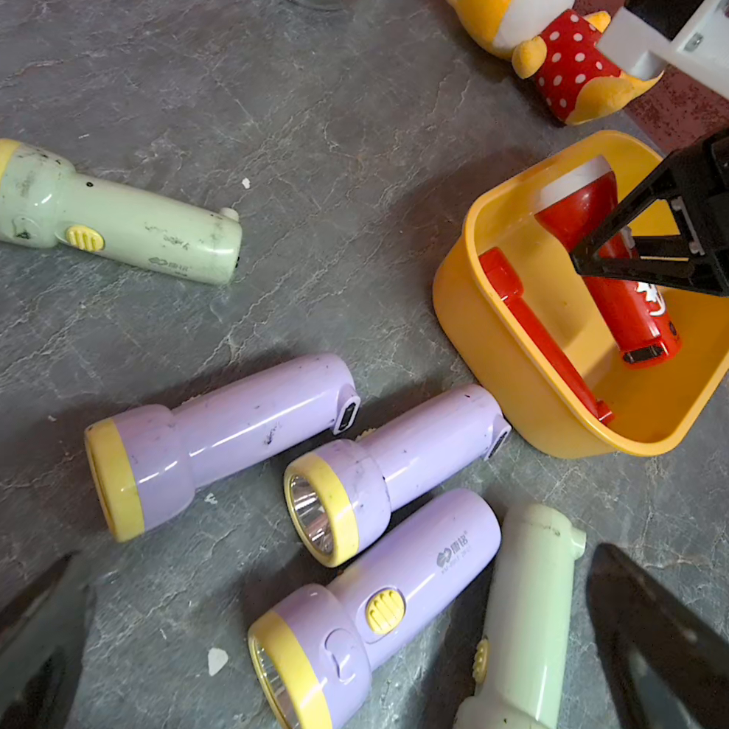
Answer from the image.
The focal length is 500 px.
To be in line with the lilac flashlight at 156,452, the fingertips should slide 7.1 centimetres left.
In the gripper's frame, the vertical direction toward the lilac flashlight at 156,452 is down.
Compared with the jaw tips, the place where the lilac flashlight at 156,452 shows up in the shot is higher.
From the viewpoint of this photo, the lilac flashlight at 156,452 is 19.3 centimetres away.
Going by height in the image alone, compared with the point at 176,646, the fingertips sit higher.
